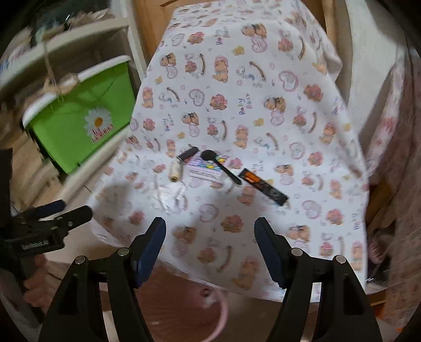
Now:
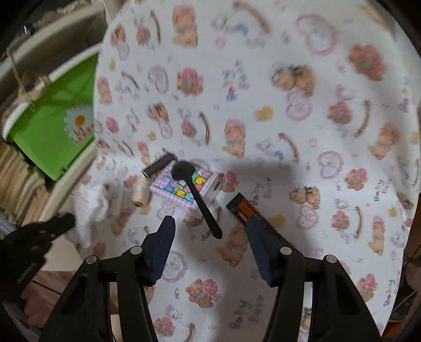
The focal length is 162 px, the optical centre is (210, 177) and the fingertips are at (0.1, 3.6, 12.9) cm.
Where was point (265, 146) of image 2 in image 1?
[258, 140]
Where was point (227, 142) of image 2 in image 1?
[236, 139]
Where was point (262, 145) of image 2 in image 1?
[257, 140]
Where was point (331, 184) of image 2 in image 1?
[299, 162]
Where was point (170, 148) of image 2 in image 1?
[195, 143]
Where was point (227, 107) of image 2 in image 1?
[239, 118]
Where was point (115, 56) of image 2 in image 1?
[163, 74]
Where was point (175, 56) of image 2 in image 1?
[212, 85]
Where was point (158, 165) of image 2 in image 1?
[188, 154]
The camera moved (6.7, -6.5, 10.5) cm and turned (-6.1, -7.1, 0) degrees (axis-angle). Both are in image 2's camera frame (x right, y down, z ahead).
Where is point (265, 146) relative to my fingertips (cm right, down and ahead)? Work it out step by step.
Match in image 1: (258, 140)
Lens distortion: small
Corrected for the turn = (258, 140) rotated by (6.1, 7.1, 0) degrees = (283, 119)
Parallax in y = 119 - 146 = -27 px
Pixels from centre = 119 - 177 = -58 px
Depth = (focal length · move down - pixels from centre · move ahead) / parallax = (162 · (-6.5) - (-58) · 10.5) / (-27) = (-1053 - (-609)) / (-27) = -444 / (-27) = 16.4 cm
Right of the camera ≈ 5.8 cm
Down from the camera ≈ -3.3 cm
From the fingertips = (right, down, depth) - fingertips = (5.8, -3.3, 16.4) - (0.1, 3.6, 12.9) = (5.7, -6.9, 3.5) cm
Is that point where the fingertips would close? no
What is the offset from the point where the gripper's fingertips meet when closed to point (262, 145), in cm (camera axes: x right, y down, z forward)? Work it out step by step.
Match in image 1: (257, 140)
Lens distortion: small
Corrected for the turn = (257, 140) rotated by (6.1, 7.1, 0) degrees = (282, 119)
Parallax in y = 119 - 145 = -26 px
Pixels from centre = 119 - 177 = -58 px
Depth = (focal length · move down - pixels from centre · move ahead) / parallax = (162 · (-6.5) - (-58) · 10.5) / (-26) = (-1053 - (-609)) / (-26) = -444 / (-26) = 17.1 cm
Right of the camera ≈ 5.8 cm
Down from the camera ≈ -3.5 cm
From the fingertips = (right, down, depth) - fingertips = (5.8, -3.5, 17.1) - (0.1, 3.6, 12.9) = (5.7, -7.1, 4.2) cm
Is that point where the fingertips would close? no
